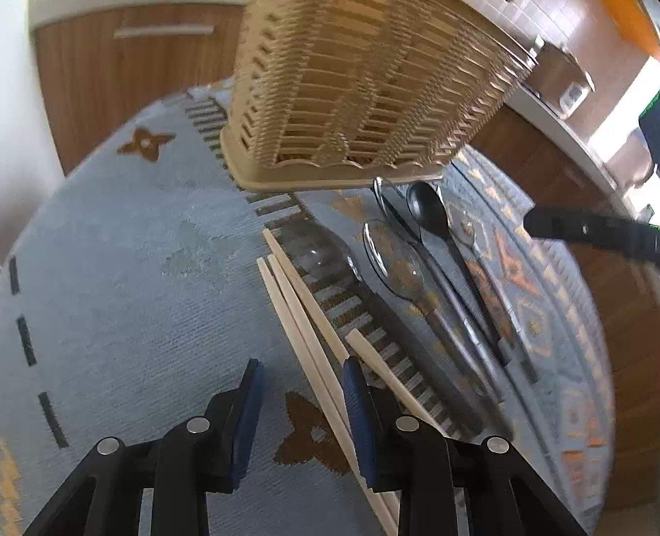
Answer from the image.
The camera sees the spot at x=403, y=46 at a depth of 4in.
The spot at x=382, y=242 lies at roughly 7in from the camera.
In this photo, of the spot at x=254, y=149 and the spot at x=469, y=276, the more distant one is the spot at x=469, y=276.
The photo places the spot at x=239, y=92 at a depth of 6in.
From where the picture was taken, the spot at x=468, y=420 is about 6in away.
